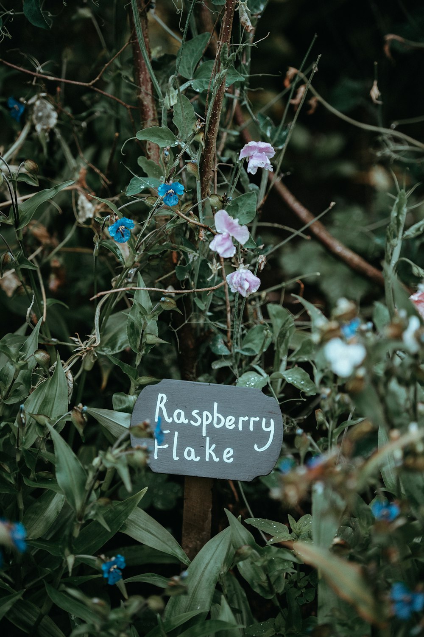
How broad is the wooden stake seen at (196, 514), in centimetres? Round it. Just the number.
3
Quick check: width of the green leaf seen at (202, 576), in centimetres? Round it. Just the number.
4
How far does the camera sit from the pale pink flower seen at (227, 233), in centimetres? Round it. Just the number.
63
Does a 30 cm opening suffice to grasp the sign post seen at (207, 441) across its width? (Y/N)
Y
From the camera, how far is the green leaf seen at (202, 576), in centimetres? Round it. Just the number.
65
